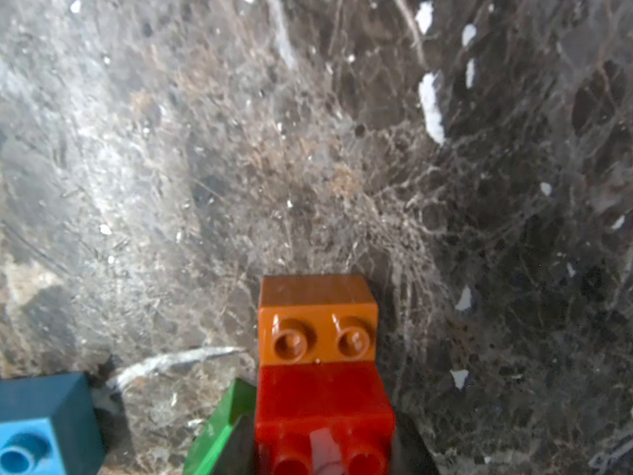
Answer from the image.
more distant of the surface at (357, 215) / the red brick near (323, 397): the surface at (357, 215)
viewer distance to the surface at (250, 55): 9.4 centimetres
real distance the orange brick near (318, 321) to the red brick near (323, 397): 1.7 centimetres
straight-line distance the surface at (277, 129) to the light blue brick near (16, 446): 10.2 centimetres
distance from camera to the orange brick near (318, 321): 9.8 centimetres
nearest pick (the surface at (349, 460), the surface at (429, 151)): the surface at (349, 460)
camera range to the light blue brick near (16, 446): 9.5 centimetres
